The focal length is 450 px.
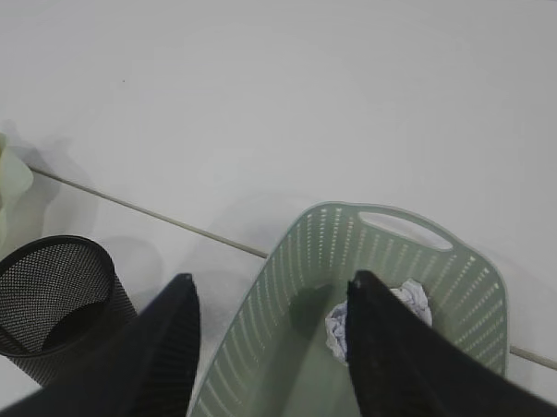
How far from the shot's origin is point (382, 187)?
0.466 meters

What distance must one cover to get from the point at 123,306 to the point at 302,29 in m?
0.496

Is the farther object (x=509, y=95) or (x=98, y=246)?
(x=509, y=95)

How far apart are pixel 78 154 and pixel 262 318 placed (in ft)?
0.996

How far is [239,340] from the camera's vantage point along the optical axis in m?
0.301

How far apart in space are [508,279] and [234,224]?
250 millimetres

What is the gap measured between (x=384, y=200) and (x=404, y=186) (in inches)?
1.12

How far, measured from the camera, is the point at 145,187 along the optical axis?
47.2cm

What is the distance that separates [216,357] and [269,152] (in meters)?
0.275

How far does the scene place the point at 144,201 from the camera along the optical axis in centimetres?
46.0

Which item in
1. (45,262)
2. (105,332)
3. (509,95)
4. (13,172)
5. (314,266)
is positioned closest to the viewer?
(105,332)

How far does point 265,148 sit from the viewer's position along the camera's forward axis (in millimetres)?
505

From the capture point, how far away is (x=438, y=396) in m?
0.067

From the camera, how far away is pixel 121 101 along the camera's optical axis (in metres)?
0.557

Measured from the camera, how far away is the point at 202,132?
0.522 m

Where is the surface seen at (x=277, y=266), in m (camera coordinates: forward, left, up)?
(0.330, 0.001, -0.042)

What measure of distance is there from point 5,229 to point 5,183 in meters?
0.063

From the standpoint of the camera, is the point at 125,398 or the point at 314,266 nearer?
the point at 125,398

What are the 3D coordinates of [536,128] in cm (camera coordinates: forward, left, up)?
(51.6, -29.1, 9.1)

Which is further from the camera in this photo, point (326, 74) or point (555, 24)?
point (555, 24)

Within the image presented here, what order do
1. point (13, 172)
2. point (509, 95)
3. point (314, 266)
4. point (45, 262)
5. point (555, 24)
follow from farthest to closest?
point (555, 24) → point (509, 95) → point (13, 172) → point (314, 266) → point (45, 262)

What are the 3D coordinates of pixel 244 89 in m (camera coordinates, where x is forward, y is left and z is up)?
(0.570, 0.043, 0.152)

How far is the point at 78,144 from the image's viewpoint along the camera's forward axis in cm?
51.2
